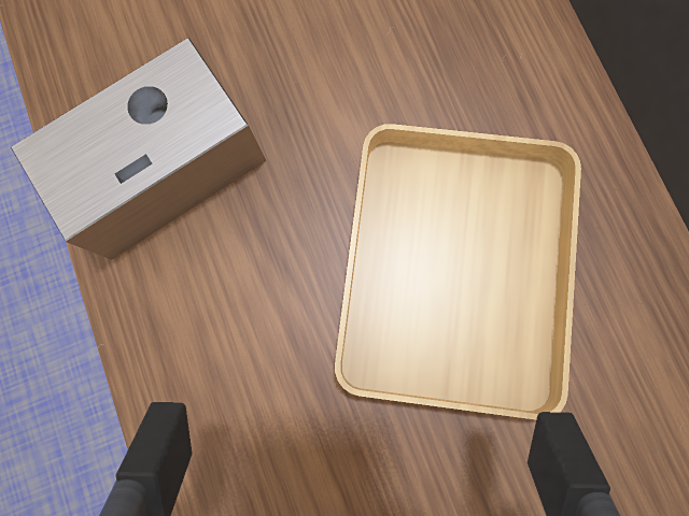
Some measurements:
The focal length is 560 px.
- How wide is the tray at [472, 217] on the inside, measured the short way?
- 7.4 centimeters.
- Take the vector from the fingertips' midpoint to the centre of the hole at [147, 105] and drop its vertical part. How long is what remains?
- 12.4 centimeters.
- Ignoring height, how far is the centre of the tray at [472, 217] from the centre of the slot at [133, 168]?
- 11.3 centimeters.
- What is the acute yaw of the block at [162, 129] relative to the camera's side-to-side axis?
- 34°.
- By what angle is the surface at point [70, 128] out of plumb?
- 90°.
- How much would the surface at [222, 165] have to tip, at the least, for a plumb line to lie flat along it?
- 0°.
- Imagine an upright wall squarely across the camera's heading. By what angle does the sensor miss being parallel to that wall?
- 80°.
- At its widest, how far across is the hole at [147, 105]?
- 1.4 centimeters.
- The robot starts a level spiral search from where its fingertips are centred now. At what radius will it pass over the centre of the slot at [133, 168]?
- 10.9 centimeters.
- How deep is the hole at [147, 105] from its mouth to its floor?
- 1.6 centimeters.
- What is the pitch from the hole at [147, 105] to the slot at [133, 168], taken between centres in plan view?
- 2.3 centimeters.
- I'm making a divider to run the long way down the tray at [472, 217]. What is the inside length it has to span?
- 9.4 centimeters.
